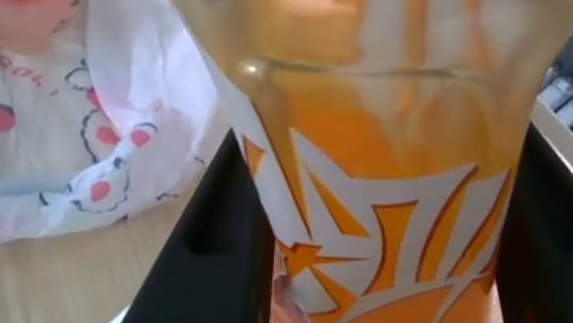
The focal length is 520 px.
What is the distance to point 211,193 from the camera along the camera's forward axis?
0.094 m

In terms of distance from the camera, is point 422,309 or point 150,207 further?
point 150,207

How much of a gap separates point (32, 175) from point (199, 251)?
238 mm

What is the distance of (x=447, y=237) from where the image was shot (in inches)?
3.14

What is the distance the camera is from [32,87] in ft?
1.095

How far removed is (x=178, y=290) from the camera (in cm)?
7.6

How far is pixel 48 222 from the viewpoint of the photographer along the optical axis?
24.4 cm

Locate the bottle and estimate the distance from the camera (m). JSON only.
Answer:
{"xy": [389, 134], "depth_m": 0.070}

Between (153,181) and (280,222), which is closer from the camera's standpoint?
(280,222)

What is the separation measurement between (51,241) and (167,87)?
4.95 inches

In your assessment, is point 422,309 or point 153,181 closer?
point 422,309

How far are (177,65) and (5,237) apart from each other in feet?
0.560

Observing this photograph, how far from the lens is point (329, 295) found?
8.9 centimetres

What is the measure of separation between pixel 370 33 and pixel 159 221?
0.278 metres

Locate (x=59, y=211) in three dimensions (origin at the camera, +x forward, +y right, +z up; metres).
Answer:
(0.248, -0.100, -0.022)

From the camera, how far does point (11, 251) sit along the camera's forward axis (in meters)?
0.263

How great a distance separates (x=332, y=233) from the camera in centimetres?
8.1

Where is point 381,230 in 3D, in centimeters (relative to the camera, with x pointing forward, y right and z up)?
(7.9, 1.5, -1.0)
